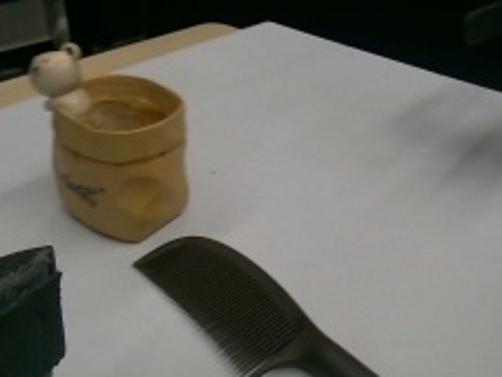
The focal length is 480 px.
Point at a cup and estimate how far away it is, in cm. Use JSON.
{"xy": [121, 141], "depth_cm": 25.1}
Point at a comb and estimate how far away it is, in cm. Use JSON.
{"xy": [228, 295], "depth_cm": 26.3}
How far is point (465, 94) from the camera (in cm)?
51.9
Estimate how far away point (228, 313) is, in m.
0.254
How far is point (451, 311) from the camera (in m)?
0.273
